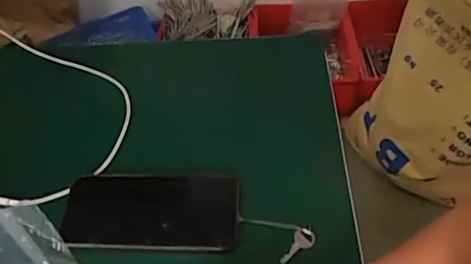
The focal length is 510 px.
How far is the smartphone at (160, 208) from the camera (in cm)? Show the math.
Edges: (65, 208), (240, 214)
Real size parallel to the image plane ≈ 16.1 cm
Size in pixels = √((240 - 65)² + (214 - 208)²) = 175 px
Depth = focal length · real size / size in pixels = 510 · 16.1 / 175 = 46.9 cm
